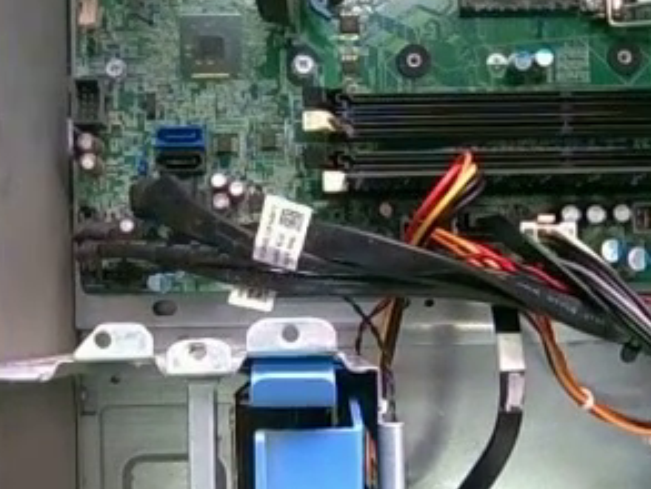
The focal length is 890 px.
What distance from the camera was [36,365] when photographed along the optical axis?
0.18 metres

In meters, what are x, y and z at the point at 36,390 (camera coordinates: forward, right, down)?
(0.270, -0.090, 0.045)

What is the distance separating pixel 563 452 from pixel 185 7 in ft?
0.69

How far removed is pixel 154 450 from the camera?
316 millimetres

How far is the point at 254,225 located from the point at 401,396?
11.0cm

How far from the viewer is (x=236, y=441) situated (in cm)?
17.1

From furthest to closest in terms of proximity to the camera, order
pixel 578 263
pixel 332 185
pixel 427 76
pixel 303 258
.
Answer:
pixel 427 76 > pixel 332 185 > pixel 578 263 > pixel 303 258

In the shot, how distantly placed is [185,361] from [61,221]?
147 millimetres

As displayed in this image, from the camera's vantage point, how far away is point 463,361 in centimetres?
32.6

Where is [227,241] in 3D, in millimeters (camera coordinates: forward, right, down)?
(246, -27, -1)

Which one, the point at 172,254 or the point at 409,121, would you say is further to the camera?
the point at 409,121

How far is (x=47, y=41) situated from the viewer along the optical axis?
0.29 m

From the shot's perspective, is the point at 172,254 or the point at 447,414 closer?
the point at 172,254

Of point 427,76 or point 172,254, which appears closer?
point 172,254

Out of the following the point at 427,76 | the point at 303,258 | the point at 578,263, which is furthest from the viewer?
the point at 427,76

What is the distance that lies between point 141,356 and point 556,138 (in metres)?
0.20

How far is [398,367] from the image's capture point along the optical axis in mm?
325

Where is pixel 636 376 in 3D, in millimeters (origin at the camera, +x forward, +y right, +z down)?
(325, 115, 49)

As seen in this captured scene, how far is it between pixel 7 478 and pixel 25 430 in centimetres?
2.2

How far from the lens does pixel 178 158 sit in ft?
1.00

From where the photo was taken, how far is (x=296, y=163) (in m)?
0.31

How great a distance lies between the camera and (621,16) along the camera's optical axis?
31.8 centimetres
